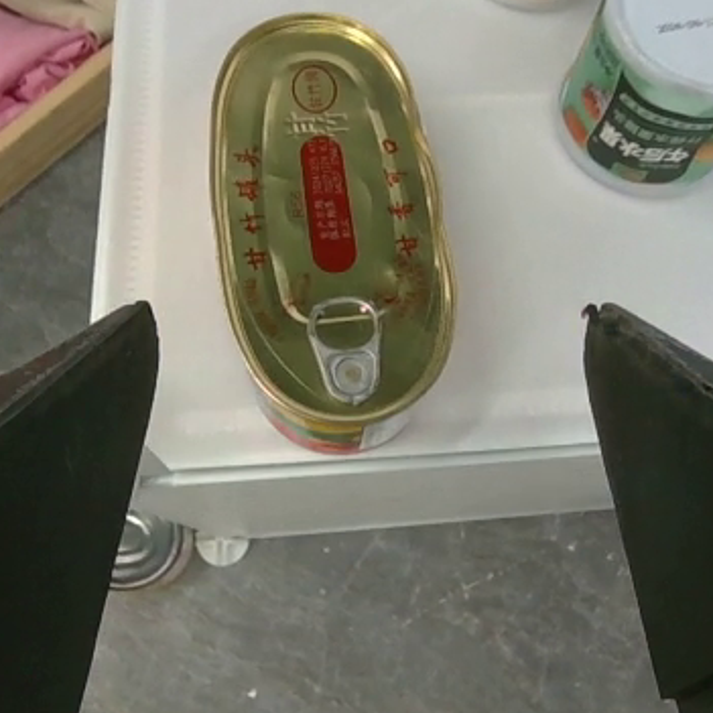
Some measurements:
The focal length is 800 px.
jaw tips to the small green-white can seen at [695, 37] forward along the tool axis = 12.5 centimetres
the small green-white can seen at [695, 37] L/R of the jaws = Right
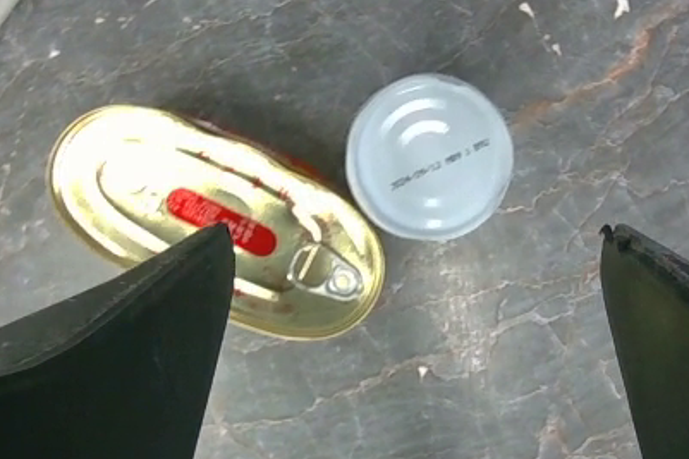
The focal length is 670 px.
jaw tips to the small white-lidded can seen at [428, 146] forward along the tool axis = 9.0 centimetres
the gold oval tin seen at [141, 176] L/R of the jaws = Left
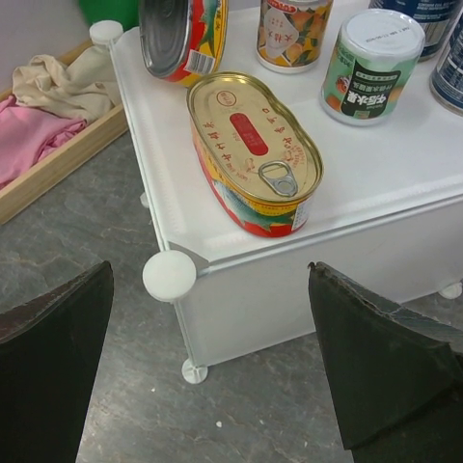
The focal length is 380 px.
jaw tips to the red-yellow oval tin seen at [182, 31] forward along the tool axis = 24.0 centimetres
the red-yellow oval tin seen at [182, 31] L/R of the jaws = Left
